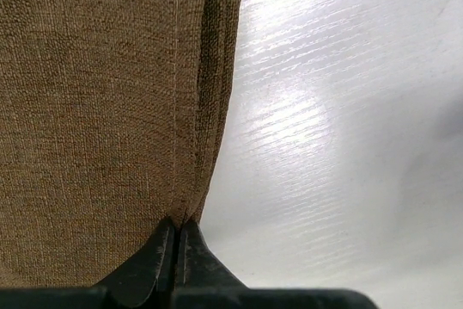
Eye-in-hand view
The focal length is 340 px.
Input: How close are the fingertips to the cloth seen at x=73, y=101, distance-wise?
Output: 6.7 cm
